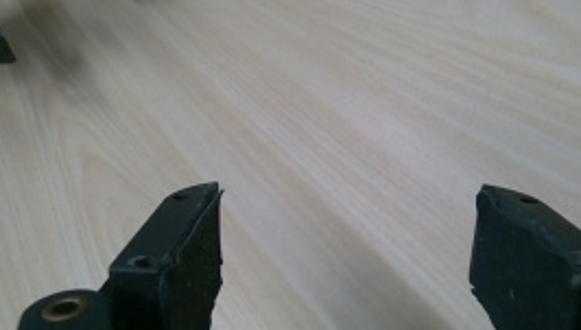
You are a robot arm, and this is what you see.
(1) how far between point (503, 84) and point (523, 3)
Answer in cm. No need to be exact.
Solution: 4
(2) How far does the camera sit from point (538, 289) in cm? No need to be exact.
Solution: 7
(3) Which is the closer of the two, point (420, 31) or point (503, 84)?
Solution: point (503, 84)
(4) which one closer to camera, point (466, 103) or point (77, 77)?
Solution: point (466, 103)
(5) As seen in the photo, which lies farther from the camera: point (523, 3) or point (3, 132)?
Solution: point (3, 132)
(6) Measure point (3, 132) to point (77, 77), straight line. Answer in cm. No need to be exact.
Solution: 5
